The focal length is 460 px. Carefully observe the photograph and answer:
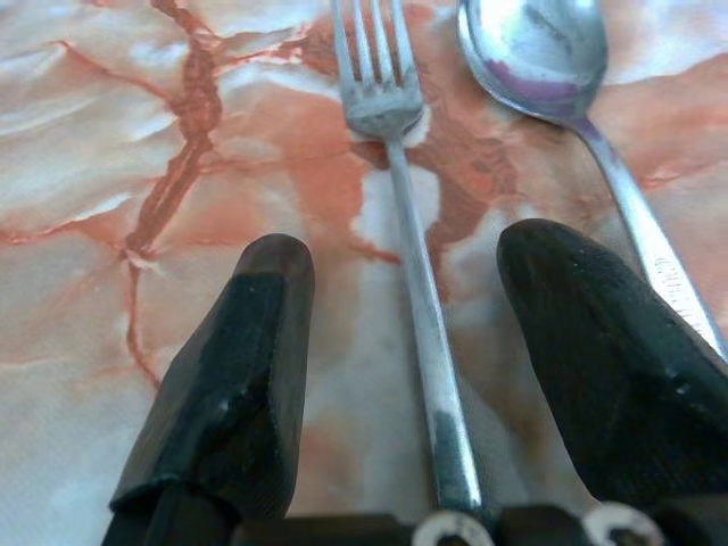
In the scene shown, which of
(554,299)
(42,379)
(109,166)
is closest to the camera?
(554,299)

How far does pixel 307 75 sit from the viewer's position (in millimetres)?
151

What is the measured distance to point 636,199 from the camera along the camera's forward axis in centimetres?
10.6

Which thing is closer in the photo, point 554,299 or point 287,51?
point 554,299

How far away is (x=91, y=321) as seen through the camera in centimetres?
11.4

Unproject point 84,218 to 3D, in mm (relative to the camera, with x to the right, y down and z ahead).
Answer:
(-81, -15, 133)

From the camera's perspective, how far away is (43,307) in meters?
0.12

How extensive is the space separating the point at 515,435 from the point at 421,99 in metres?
0.10

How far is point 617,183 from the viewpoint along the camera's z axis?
0.359 feet

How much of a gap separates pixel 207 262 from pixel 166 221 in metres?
0.02

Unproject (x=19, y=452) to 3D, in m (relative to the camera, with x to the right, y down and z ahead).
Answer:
(-0.074, 0.040, 0.099)

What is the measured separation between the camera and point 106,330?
112 mm

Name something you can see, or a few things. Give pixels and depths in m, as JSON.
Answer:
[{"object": "spoon", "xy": [568, 91], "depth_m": 0.123}, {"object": "fork", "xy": [405, 228], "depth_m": 0.114}]

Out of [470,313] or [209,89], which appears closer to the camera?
[470,313]

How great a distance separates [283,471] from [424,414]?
0.115 feet

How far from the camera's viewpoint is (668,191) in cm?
11.0

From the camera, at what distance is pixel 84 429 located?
10.0cm
